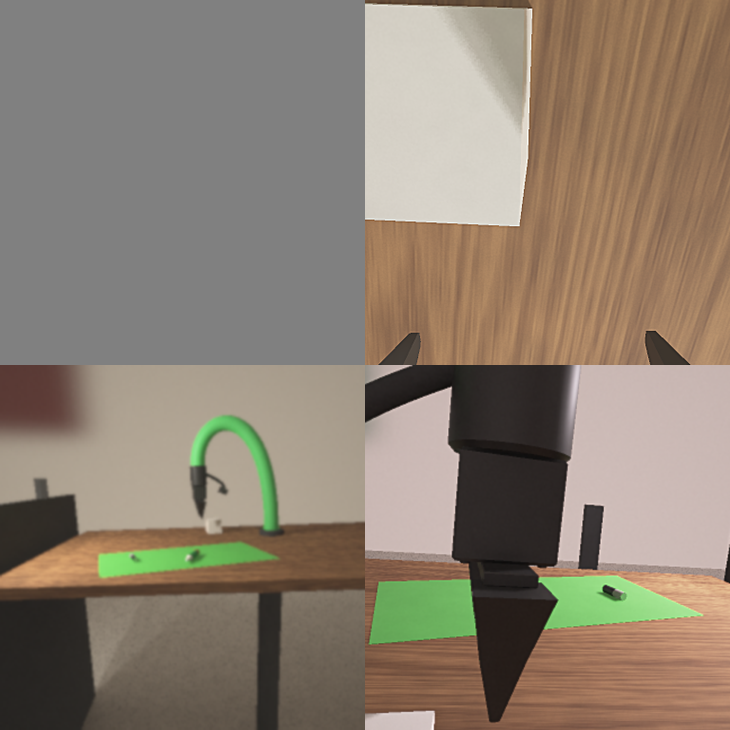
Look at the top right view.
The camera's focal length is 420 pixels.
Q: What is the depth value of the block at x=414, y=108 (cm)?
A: About 9.9 centimeters.
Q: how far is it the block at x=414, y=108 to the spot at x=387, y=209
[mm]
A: Estimated: 29 millimeters.
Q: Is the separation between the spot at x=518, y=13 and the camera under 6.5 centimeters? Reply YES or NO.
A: NO
